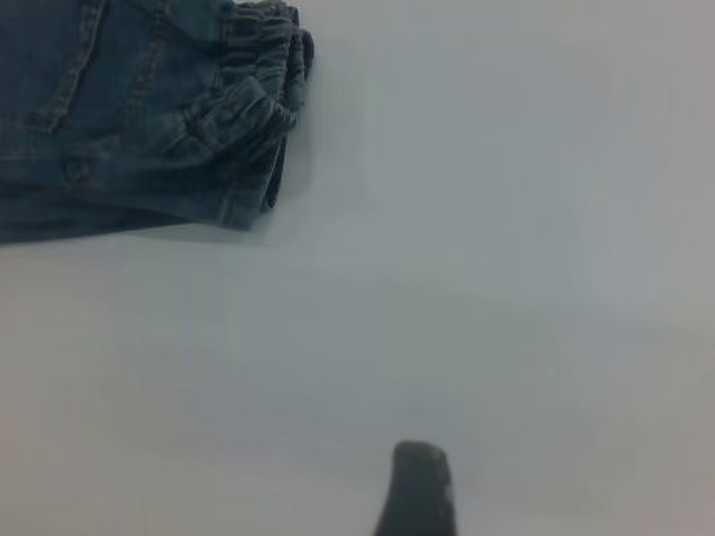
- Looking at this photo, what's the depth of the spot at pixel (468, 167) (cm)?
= 53.7
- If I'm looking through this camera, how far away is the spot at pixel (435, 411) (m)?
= 0.444
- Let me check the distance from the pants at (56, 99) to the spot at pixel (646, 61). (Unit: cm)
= 39.2
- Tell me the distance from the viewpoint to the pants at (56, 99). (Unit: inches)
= 20.4
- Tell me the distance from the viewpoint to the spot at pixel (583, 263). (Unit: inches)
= 19.6
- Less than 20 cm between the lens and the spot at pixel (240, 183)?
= no
